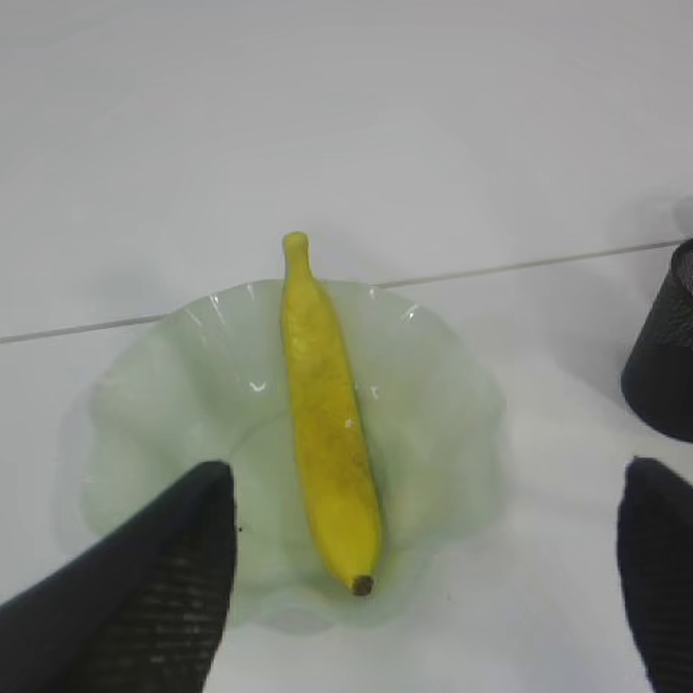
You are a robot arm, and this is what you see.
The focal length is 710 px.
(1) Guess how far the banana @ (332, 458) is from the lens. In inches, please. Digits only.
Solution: 14.7
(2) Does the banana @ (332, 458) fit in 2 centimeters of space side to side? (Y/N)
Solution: N
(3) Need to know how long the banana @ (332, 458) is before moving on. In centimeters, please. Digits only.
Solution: 19.6
